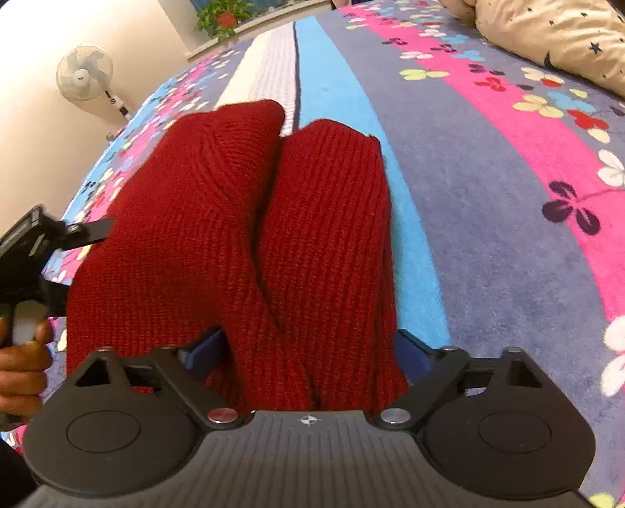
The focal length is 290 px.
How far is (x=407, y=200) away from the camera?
227 mm

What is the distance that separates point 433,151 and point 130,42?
7.257 feet

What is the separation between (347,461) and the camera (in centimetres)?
4.4

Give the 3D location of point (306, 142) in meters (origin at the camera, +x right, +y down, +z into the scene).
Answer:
(-0.001, -0.082, 0.191)

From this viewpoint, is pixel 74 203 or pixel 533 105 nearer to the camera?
pixel 533 105

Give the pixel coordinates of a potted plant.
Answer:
[222, 16]

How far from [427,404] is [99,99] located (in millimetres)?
2394

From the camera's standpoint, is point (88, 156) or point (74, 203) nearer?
point (74, 203)

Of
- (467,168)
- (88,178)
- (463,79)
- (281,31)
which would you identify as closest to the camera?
(467,168)

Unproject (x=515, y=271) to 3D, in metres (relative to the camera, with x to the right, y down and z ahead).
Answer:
(0.140, 0.007, 0.163)

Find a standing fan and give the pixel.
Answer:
(83, 74)

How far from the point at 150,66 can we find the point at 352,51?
71.42 inches

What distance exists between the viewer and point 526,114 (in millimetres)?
246

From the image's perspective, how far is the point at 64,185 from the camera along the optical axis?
1.310 meters

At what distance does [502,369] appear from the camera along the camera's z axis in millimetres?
69

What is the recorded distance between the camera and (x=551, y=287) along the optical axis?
0.146 m

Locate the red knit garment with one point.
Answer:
[241, 219]

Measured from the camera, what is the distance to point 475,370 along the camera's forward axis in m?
0.076

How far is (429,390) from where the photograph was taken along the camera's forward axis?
2.60 inches

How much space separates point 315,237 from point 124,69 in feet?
7.518
